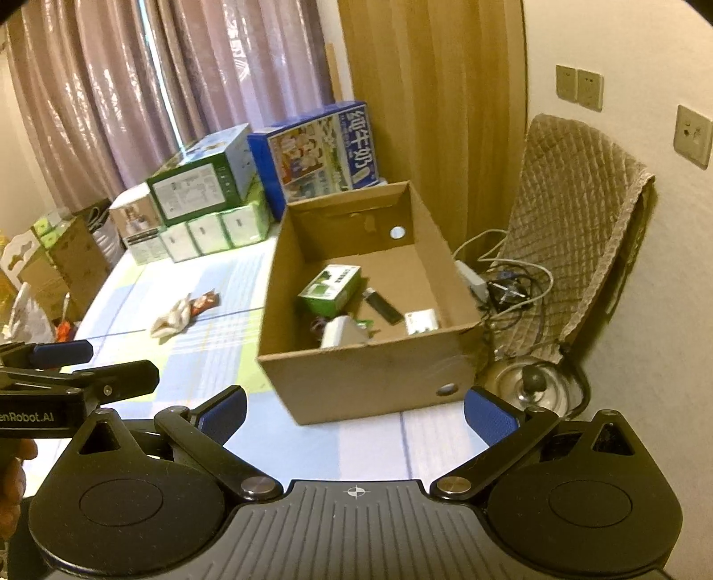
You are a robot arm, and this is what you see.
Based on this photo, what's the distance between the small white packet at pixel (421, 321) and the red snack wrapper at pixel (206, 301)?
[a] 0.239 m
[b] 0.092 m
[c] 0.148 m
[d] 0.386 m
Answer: [d]
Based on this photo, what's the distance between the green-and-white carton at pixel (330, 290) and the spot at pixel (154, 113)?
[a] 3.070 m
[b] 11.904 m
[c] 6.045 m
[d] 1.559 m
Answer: [d]
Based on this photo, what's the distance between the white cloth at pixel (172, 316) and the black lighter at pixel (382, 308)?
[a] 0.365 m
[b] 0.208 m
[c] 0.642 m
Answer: [a]
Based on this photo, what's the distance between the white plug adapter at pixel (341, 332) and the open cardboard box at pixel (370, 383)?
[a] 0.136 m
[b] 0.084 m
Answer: [b]
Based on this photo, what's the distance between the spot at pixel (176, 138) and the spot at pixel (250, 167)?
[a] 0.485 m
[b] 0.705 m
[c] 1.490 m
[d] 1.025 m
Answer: [d]
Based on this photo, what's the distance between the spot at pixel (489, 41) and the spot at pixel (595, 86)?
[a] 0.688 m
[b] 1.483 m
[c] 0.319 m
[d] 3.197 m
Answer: [c]
